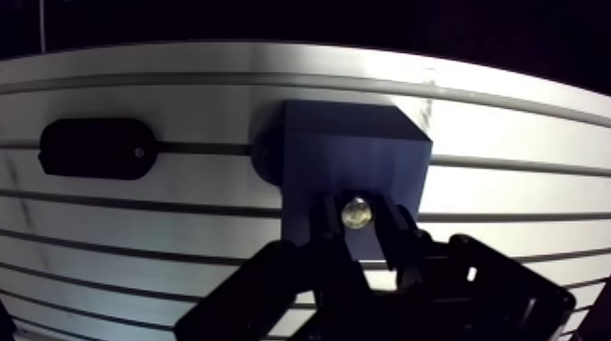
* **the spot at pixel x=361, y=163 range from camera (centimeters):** 17
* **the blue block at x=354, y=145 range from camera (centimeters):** 17
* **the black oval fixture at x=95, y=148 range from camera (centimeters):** 22
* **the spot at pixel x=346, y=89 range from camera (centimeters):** 23
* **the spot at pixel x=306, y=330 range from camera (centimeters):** 9
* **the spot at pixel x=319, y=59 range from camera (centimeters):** 22
